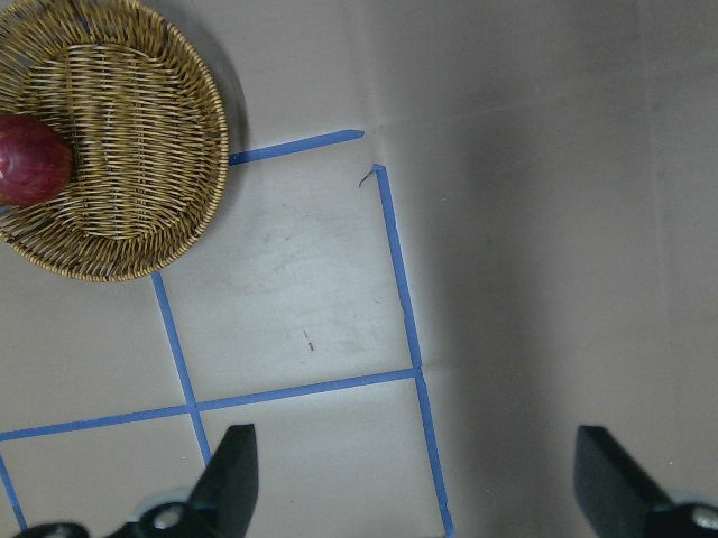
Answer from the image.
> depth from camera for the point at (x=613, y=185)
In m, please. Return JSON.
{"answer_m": 0.466}
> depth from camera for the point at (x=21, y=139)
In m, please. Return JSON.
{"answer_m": 0.427}
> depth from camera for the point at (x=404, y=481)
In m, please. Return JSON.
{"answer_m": 0.546}
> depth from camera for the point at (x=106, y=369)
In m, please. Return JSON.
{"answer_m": 0.540}
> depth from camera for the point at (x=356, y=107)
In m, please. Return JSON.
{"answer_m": 0.466}
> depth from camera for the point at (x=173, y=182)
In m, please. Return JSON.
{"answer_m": 0.485}
